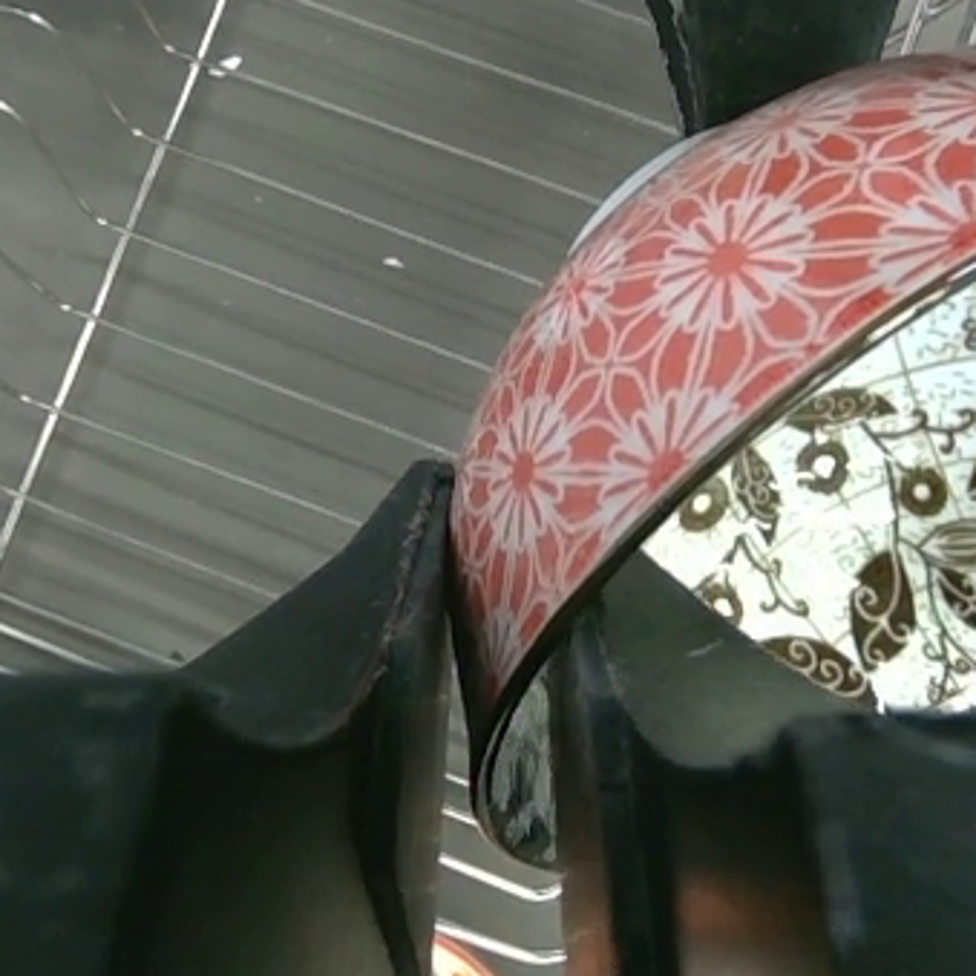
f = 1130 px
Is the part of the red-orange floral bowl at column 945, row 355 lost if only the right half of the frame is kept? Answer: no
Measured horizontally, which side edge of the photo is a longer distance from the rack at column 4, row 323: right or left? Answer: right
